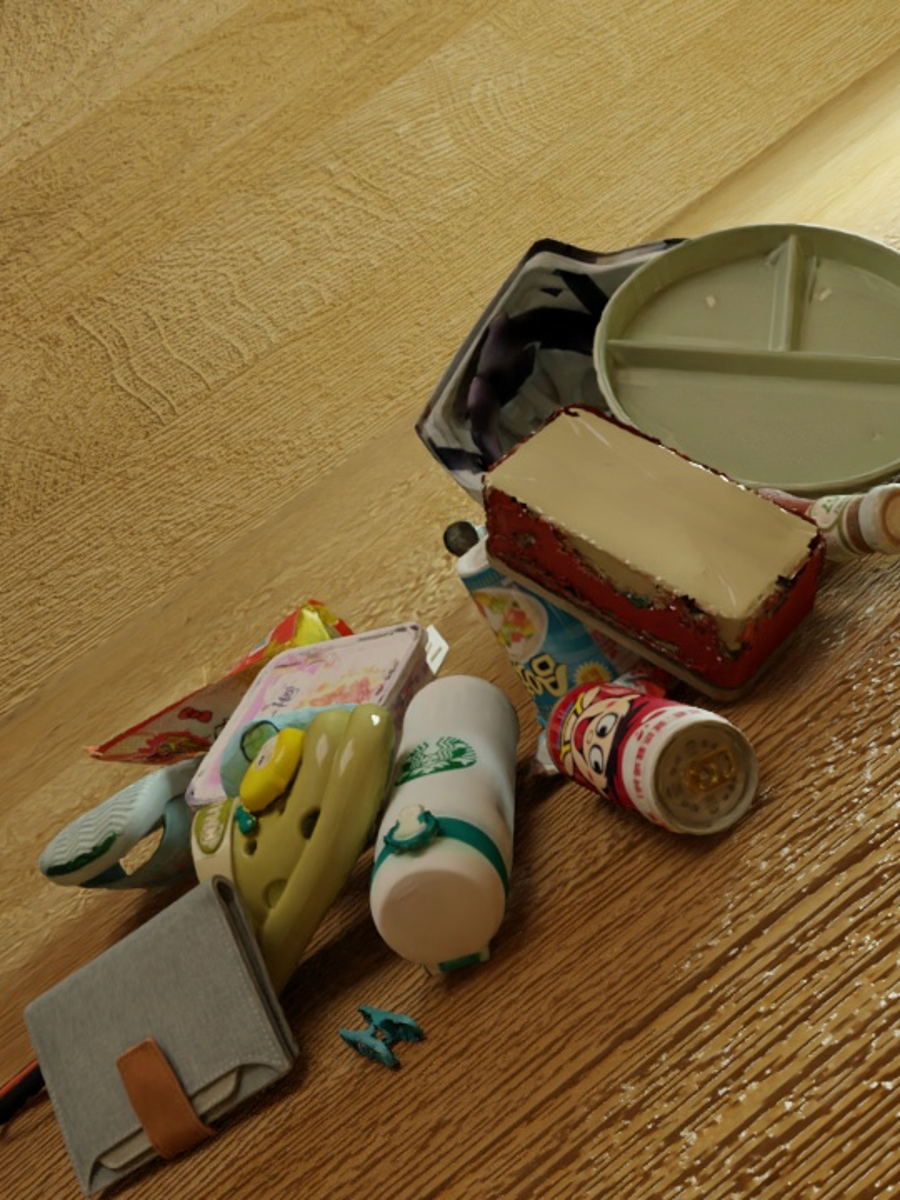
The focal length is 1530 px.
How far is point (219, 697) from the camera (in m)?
1.129
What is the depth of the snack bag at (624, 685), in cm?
81.2
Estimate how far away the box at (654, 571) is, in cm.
77.5
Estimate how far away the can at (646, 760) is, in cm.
69.6
